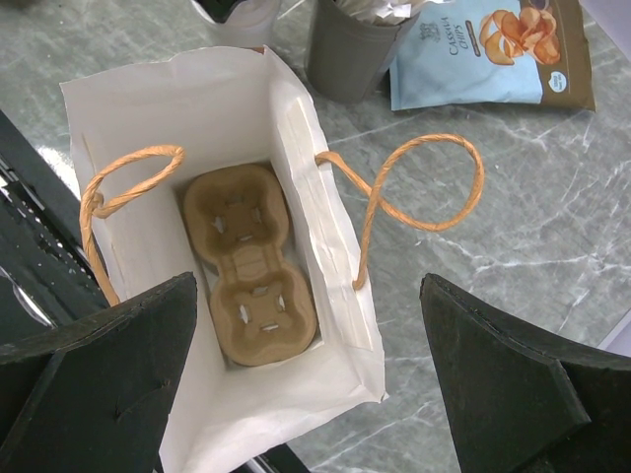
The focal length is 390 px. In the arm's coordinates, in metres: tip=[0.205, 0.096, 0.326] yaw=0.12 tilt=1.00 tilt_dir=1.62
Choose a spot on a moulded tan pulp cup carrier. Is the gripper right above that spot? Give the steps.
Moulded tan pulp cup carrier: at (235, 211)
Where the gripper would land: (290, 281)
Error right in the picture ≈ -0.064 m
Error up in the picture ≈ 0.079 m
Picture right, in the arm's axes = (cos(yaw), sin(yaw)) = (cos(0.12), sin(0.12)) = (0.993, 0.120)
Picture up, in the arm's axes = (-sin(yaw), cos(yaw)) = (-0.120, 0.993)
Move = error right × picture right + error up × picture up = -0.064 × (0.993, 0.120) + 0.079 × (-0.120, 0.993) = (-0.073, 0.071) m
New position = tip + move = (0.205, 0.096) + (-0.073, 0.071) = (0.132, 0.167) m
Length of the move = √((-0.073)² + 0.071²) = 0.102 m
Lined up (within 0.02 m)? 0.102 ≥ 0.02, so no
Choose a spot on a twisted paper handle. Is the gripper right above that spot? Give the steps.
Twisted paper handle: at (327, 157)
Where the gripper would land: (290, 281)
Error right in the picture ≈ 0.013 m
Error up in the picture ≈ 0.067 m
Picture right, in the arm's axes = (cos(yaw), sin(yaw)) = (cos(0.12), sin(0.12)) = (0.993, 0.120)
Picture up, in the arm's axes = (-sin(yaw), cos(yaw)) = (-0.120, 0.993)
Move = error right × picture right + error up × picture up = 0.013 × (0.993, 0.120) + 0.067 × (-0.120, 0.993) = (0.005, 0.068) m
New position = tip + move = (0.205, 0.096) + (0.005, 0.068) = (0.210, 0.164) m
Length of the move = √(0.005² + 0.068²) = 0.068 m
Lined up (within 0.02 m)? 0.068 ≥ 0.02, so no
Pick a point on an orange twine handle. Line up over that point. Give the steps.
Orange twine handle: at (93, 207)
Where the gripper would land: (290, 281)
Error right in the picture ≈ -0.093 m
Error up in the picture ≈ 0.031 m
Picture right, in the arm's axes = (cos(yaw), sin(yaw)) = (cos(0.12), sin(0.12)) = (0.993, 0.120)
Picture up, in the arm's axes = (-sin(yaw), cos(yaw)) = (-0.120, 0.993)
Move = error right × picture right + error up × picture up = -0.093 × (0.993, 0.120) + 0.031 × (-0.120, 0.993) = (-0.096, 0.020) m
New position = tip + move = (0.205, 0.096) + (-0.096, 0.020) = (0.109, 0.116) m
Length of the move = √((-0.096)² + 0.020²) = 0.098 m
Lined up before moving (within 0.02 m)? 0.098 ≥ 0.02, so no
